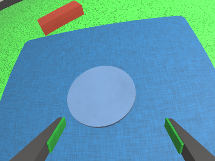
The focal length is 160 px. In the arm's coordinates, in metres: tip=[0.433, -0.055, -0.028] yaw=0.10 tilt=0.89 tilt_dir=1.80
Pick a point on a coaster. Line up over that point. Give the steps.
Coaster: at (101, 97)
Where the gripper would land, going straight down: (125, 143)
Offset right in the image ~ -0.026 m
Offset up in the image ~ 0.055 m
Image right, in the arm's axes = (cos(yaw), sin(yaw)) = (cos(0.10), sin(0.10)) = (0.995, 0.100)
Image up, in the arm's axes = (-sin(yaw), cos(yaw)) = (-0.100, 0.995)
Move = offset right * image right + offset up * image up = -0.026 * (0.995, 0.100) + 0.055 * (-0.100, 0.995) = (-0.031, 0.052) m
Target = tip + move = (0.433, -0.055) + (-0.031, 0.052) = (0.402, -0.003) m
Length of the move = sqrt((-0.031)**2 + 0.052**2) = 0.061 m
Lined up before moving (within 0.02 m)? 0.061 >= 0.02, so no
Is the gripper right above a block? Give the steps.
Block: at (60, 17)
Where the gripper would land, going straight down: (125, 143)
Offset right in the image ~ -0.122 m
Offset up in the image ~ 0.231 m
Image right, in the arm's axes = (cos(yaw), sin(yaw)) = (cos(0.10), sin(0.10)) = (0.995, 0.100)
Image up, in the arm's axes = (-sin(yaw), cos(yaw)) = (-0.100, 0.995)
Move = offset right * image right + offset up * image up = -0.122 * (0.995, 0.100) + 0.231 * (-0.100, 0.995) = (-0.144, 0.218) m
Target = tip + move = (0.433, -0.055) + (-0.144, 0.218) = (0.289, 0.163) m
Length of the move = sqrt((-0.144)**2 + 0.218**2) = 0.261 m
Lined up (within 0.02 m)? 0.261 >= 0.02, so no
